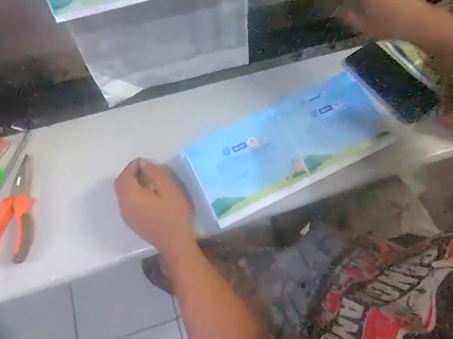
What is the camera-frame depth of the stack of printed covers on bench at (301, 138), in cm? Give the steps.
Edge pixels: (200, 187), (378, 100)
Actual size across the line of sight: about 30.0 cm
Size in the image = sqrt((378 - 200)^2 + (187 - 100)^2) = 198 px
Focal length: about 330 px
Distance = focal length * actual size / size in the image = 330 * 30.0 / 198 = 50.0 cm
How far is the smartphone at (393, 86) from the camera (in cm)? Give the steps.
Edge pixels: (368, 43), (431, 111)
Actual size across the line of sight: about 15.8 cm
Size in the image = sqrt((431 - 368)^2 + (111 - 43)^2) = 93 px
Distance = focal length * actual size / size in the image = 330 * 15.8 / 93 = 56.1 cm
